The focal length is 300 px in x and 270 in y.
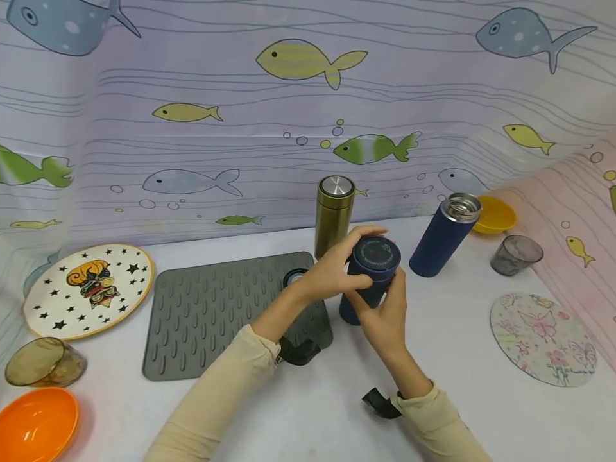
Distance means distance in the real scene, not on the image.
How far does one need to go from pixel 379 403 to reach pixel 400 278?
0.635ft

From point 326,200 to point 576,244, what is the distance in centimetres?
50.0

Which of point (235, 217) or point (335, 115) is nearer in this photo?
point (335, 115)

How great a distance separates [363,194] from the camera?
64.4 centimetres

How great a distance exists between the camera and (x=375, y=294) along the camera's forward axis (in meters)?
0.424

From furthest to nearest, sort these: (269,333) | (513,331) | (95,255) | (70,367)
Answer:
(95,255)
(513,331)
(70,367)
(269,333)

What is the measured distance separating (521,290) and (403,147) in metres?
0.406

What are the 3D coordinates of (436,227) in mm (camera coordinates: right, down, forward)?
(232, -7, 537)

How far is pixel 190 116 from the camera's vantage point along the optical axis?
1.448 feet

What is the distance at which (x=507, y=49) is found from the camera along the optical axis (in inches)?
17.45

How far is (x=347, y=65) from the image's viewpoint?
0.416m

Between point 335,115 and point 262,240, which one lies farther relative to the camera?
point 262,240

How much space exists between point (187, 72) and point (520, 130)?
54.2 cm

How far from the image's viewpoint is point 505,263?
0.621m

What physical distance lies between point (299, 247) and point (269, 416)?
0.339 m

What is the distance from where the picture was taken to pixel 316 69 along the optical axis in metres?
0.415

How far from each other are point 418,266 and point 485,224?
240mm

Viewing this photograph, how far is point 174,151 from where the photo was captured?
1.597 ft

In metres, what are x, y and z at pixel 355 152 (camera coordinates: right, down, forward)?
(0.087, -0.159, 0.543)

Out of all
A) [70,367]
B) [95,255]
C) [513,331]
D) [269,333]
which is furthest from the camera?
[95,255]

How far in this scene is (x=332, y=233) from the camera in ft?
1.820

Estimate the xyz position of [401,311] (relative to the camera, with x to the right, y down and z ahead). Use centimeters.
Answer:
(12.7, 12.3, 40.8)

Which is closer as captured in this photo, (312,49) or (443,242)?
(312,49)
